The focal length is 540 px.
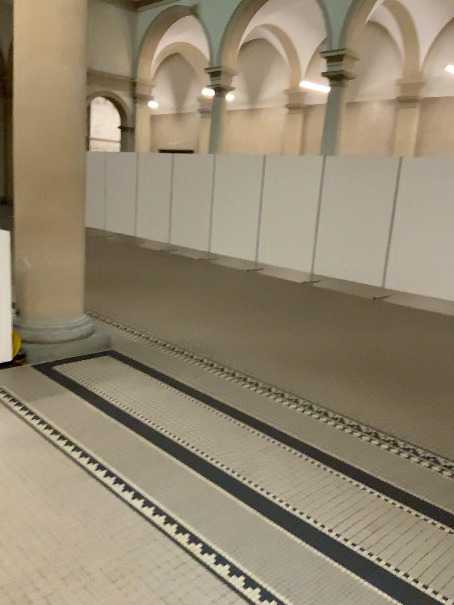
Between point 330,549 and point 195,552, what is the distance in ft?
1.83

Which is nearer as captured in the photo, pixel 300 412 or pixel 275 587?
pixel 275 587

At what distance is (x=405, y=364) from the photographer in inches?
182

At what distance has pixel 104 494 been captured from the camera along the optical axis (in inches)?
98.0

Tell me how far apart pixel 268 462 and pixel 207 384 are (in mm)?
1155

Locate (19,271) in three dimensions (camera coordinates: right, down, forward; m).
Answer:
(-1.60, -0.24, 4.13)

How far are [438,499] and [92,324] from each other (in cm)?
314

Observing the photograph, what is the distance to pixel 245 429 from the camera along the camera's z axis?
3.26m

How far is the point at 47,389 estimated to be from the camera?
142 inches

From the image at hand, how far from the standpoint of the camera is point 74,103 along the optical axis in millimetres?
3960

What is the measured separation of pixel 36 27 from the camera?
380 centimetres

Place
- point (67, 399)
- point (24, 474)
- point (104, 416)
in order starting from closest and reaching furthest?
point (24, 474) < point (104, 416) < point (67, 399)

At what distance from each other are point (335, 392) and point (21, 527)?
7.92 ft

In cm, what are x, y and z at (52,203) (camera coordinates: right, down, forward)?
(-133, -75, 408)

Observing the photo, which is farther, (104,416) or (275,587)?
(104,416)

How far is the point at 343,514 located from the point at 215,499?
591 mm

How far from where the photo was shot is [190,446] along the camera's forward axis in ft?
9.78

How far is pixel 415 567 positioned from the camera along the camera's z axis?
2.15 metres

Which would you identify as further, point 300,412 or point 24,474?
point 300,412

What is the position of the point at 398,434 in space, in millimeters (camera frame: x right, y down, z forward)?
(1057, 814, 3317)

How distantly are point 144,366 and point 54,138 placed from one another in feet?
6.05

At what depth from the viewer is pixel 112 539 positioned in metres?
2.19

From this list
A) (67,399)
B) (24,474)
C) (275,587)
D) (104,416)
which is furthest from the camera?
(67,399)
